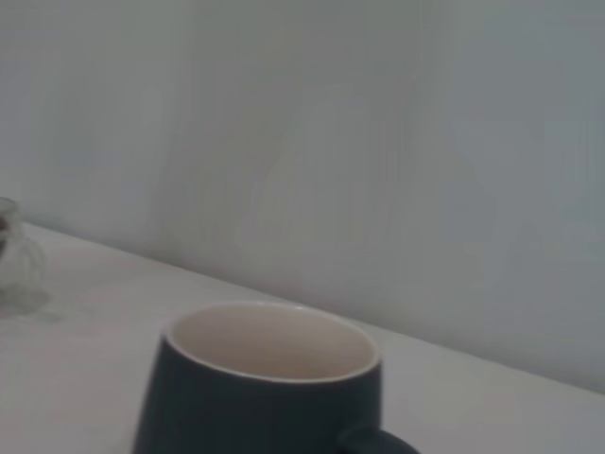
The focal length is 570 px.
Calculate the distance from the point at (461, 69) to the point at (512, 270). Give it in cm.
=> Around 17.9 centimeters.
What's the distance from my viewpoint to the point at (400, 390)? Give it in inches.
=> That's 17.6 inches.
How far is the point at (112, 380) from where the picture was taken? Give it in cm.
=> Somewhere near 40.3 centimeters.
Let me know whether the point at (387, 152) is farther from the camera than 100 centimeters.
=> no
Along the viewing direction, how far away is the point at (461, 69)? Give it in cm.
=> It's roughly 48.9 centimeters from the lens.
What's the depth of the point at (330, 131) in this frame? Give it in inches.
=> Maybe 21.4 inches.
